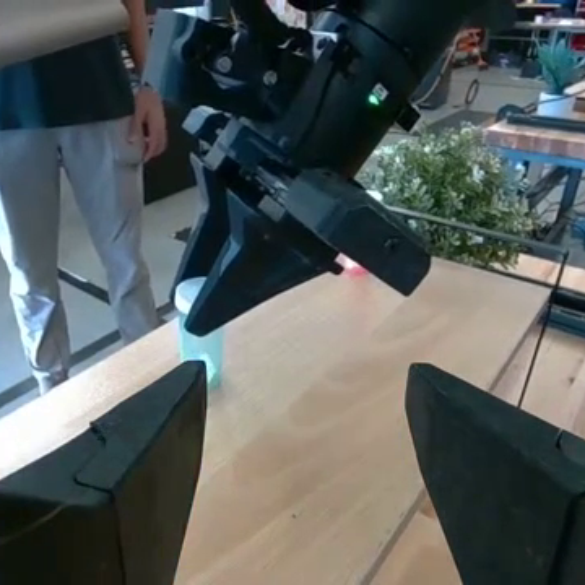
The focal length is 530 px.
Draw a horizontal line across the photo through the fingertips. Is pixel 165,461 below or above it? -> below
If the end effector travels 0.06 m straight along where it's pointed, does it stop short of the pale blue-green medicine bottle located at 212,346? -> yes
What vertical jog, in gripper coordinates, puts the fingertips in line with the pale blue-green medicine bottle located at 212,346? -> 0.063 m down
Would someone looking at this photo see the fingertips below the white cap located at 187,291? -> yes
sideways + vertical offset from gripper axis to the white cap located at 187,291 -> 0.052 m to the left / 0.034 m down
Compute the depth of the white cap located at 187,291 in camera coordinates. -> 0.269 m
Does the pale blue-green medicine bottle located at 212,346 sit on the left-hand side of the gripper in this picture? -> yes
